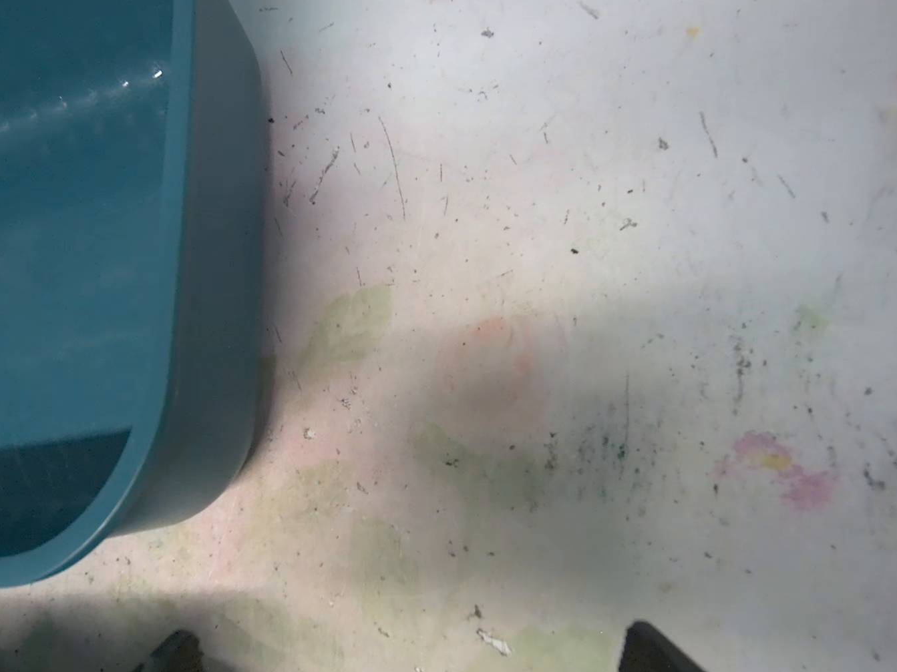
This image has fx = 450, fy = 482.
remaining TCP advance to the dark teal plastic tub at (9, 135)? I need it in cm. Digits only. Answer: 23.8
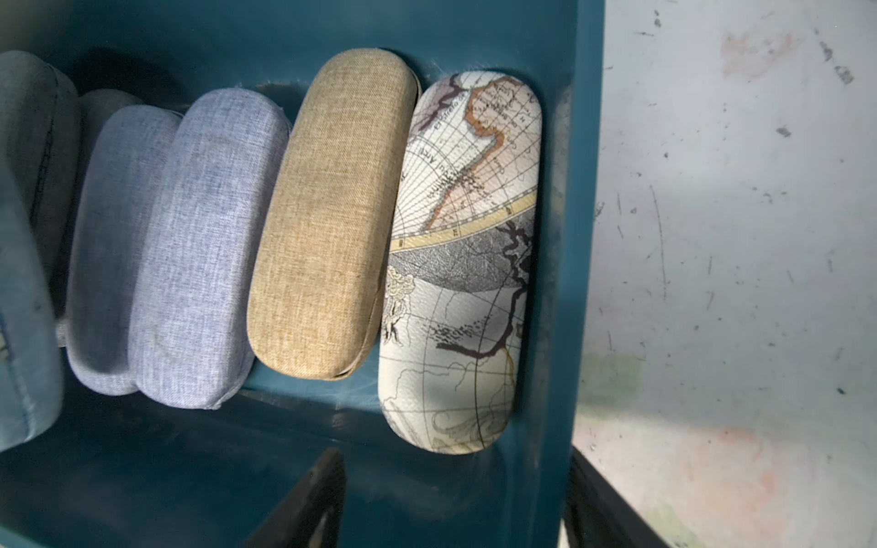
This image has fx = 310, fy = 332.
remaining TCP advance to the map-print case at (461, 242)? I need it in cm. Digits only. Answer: 5.8
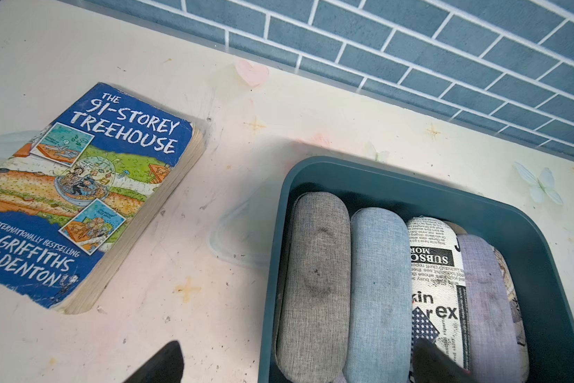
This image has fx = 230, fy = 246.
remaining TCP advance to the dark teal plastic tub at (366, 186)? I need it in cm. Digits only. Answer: 20.2
